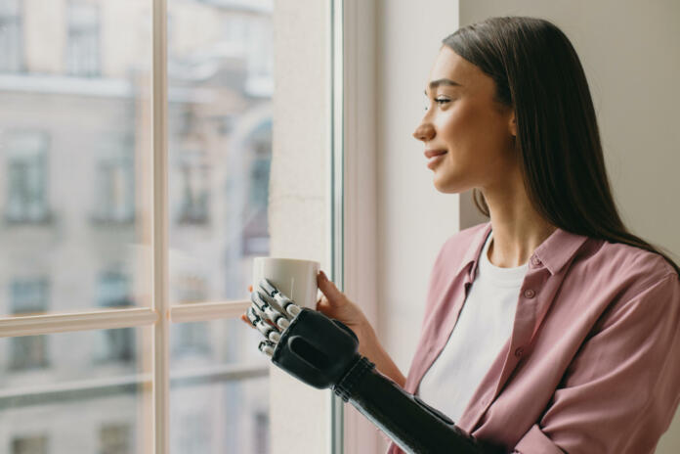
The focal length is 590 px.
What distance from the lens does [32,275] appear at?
2.82ft

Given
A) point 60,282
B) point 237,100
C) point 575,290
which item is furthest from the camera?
point 237,100

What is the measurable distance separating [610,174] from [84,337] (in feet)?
3.32

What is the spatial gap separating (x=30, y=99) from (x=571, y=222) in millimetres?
773

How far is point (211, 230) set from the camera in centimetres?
101

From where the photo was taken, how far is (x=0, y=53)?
32.6 inches

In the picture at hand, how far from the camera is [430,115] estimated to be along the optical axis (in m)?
0.82

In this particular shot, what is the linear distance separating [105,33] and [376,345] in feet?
2.12

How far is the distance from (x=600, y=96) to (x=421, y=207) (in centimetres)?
44

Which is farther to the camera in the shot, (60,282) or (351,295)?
(351,295)

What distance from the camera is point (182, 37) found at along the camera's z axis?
3.20ft

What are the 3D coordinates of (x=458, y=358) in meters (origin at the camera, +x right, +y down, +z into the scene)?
(0.17, 0.19, 0.85)

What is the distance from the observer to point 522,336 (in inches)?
29.0

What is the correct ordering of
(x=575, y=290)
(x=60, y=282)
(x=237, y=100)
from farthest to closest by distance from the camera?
(x=237, y=100), (x=60, y=282), (x=575, y=290)

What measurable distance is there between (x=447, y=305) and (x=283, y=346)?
1.06 feet

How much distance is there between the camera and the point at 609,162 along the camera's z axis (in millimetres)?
1184

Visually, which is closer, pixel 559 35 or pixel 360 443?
pixel 559 35

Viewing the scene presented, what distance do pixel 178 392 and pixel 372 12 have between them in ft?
2.55

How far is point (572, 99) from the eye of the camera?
77 cm

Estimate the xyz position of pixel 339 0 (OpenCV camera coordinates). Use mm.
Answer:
(-1, -422, 1104)

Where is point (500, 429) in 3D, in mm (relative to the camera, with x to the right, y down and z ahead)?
(192, 241, 708)

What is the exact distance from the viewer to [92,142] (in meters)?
0.91
